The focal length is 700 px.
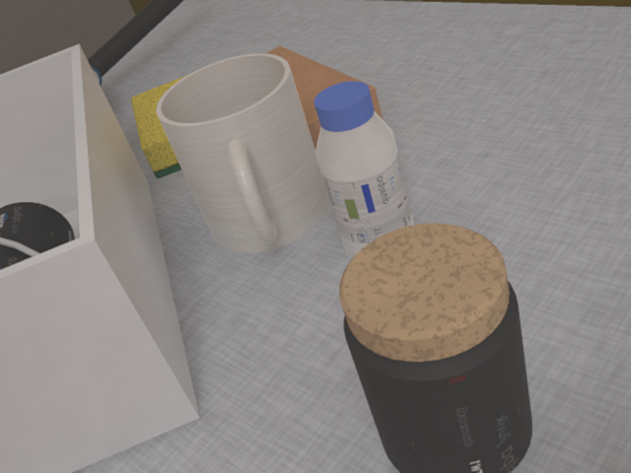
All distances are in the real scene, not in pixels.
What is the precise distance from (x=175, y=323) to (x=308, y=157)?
0.130 meters

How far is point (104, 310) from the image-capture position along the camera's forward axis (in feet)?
0.984

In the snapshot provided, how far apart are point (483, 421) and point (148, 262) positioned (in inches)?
8.45

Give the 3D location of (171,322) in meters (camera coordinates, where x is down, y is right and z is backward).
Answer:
(0.048, -0.081, -0.385)

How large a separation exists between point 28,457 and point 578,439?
0.252 metres

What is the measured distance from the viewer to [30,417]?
319 millimetres

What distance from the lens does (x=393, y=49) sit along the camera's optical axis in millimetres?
628

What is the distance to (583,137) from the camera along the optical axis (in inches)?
17.82

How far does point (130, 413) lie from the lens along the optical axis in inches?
13.25

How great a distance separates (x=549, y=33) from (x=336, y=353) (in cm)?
35.8

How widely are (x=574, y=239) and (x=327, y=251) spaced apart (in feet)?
0.465

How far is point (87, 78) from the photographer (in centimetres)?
45.5

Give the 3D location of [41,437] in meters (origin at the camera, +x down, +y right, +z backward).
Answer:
(0.096, -0.130, -0.328)

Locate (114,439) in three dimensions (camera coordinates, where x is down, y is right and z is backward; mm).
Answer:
(101, -100, -343)

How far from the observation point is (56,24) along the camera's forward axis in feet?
3.173

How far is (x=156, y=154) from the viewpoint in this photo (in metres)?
0.546

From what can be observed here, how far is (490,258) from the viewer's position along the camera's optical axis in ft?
0.813
